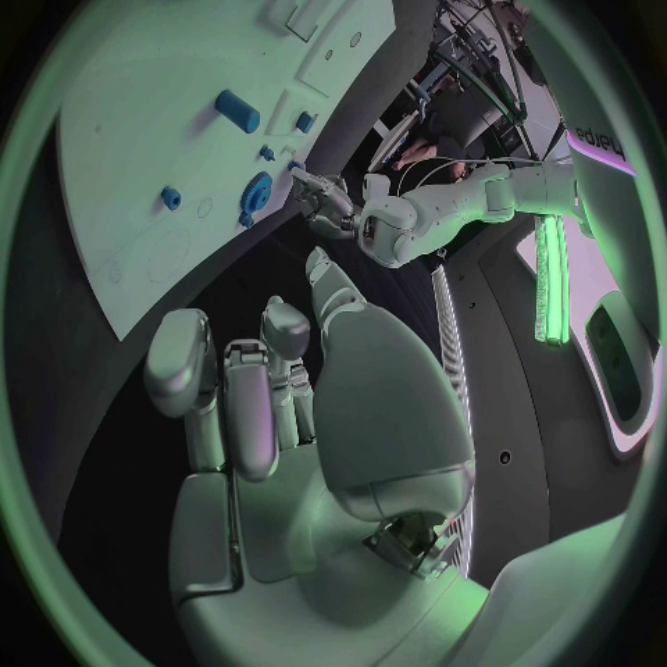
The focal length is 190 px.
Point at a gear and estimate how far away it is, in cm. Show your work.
Location: (254, 193)
Edge pixels: (240, 222), (268, 175)
Size in pixels = sqrt((268 - 240)^2 + (222 - 175)^2) = 55 px
Actual size: about 7.5 cm
Distance = focal length * actual size / size in pixels = 190 * 7.5 / 55 = 25.9 cm
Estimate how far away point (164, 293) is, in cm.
19.0
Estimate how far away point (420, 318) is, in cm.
178.0
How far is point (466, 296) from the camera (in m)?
1.866
